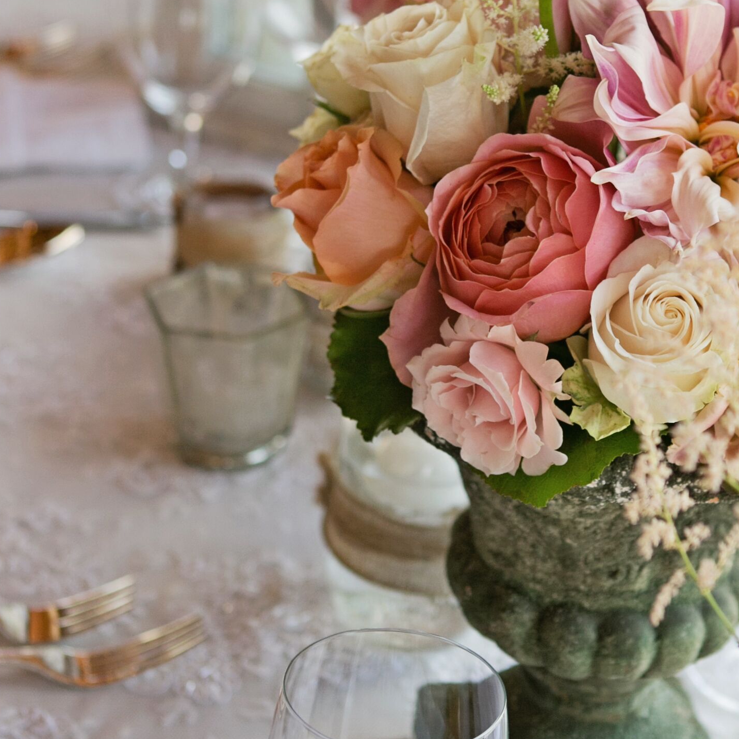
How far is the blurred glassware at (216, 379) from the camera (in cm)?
109.8
